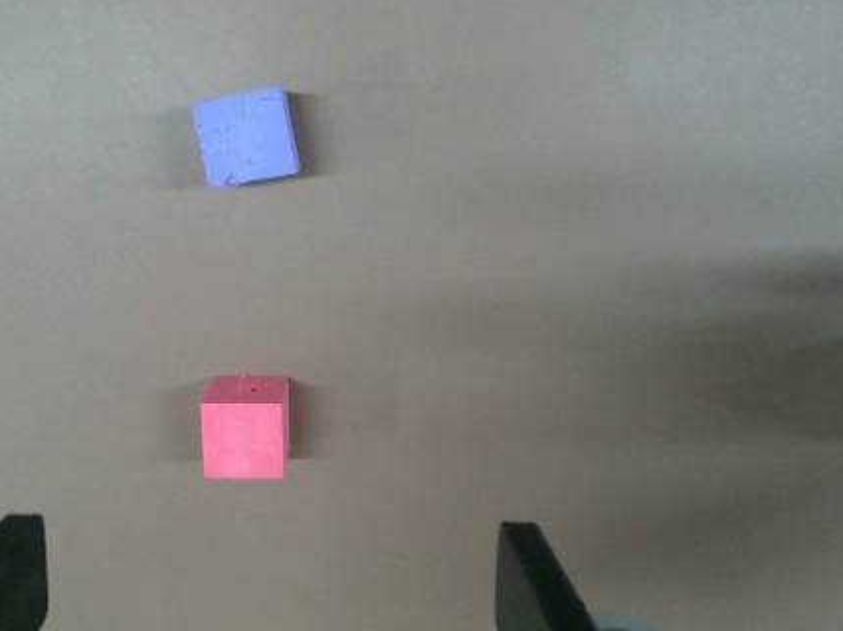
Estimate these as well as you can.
Is the tool tip left of the bluish-purple cube @ (246, 139)? True or false?
Answer: false
teleop check: sideways distance from claw to the pinkish-red cube @ (246, 426)? Answer in a sentence.
Answer: Laterally, the pinkish-red cube @ (246, 426) lies away from the gripper tips by 1.8 in left.
How far is the pinkish-red cube @ (246, 426) beyond where the jaws currently end, along the gripper axis? Answer in a sentence.
Answer: Moving straight along its axis, the tool tip reaches the level of the pinkish-red cube @ (246, 426) after 15.3 in.
How far forward, along the gripper's axis, is the bluish-purple cube @ (246, 139) from the tips of the jaws? Answer in a sentence.
Answer: Only counting the approach direction, the bluish-purple cube @ (246, 139) is forward of the fingertip plane by 14.5 in.
